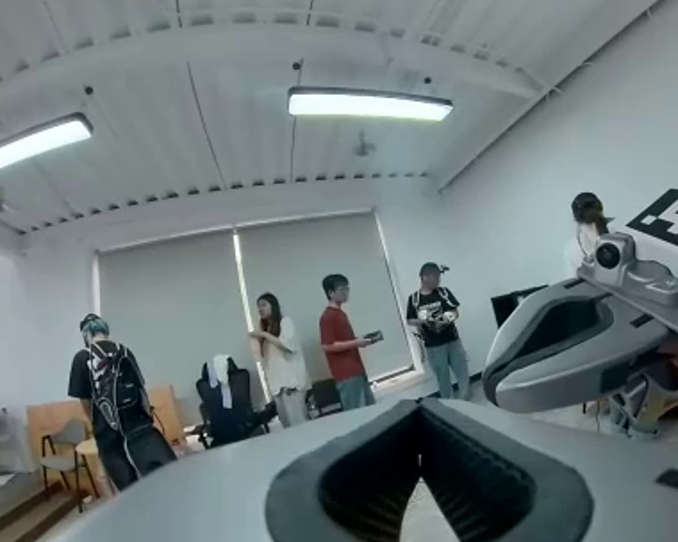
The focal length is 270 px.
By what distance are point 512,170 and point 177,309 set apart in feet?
12.670

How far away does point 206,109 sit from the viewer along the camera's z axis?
1.759 metres

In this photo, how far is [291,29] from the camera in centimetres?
123.3

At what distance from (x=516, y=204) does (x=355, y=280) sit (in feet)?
6.599

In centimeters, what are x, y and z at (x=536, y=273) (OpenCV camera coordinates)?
(197.3, 3.9, 224.6)

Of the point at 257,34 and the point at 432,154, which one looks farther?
the point at 432,154

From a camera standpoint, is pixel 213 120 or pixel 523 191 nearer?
pixel 213 120

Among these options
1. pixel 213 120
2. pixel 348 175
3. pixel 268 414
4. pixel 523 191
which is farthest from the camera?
pixel 348 175

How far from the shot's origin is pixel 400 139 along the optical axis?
2550 millimetres

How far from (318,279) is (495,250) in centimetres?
209.3

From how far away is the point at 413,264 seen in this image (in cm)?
326.6

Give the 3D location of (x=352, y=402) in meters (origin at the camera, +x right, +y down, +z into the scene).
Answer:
(0.080, 1.151, 2.263)

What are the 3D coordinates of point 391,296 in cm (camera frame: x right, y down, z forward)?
(63.3, 32.2, 324.4)

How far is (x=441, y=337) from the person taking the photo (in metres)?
2.253

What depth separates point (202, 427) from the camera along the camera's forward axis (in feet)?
7.248

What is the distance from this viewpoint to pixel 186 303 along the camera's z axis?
292.8 centimetres

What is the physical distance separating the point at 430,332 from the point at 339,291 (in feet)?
2.949

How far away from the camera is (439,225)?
3.422 meters

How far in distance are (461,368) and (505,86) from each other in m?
2.499

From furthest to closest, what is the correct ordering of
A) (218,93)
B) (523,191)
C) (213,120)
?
1. (523,191)
2. (213,120)
3. (218,93)

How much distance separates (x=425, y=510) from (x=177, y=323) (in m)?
2.880

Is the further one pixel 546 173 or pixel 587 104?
pixel 546 173

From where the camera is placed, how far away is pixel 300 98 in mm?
1410
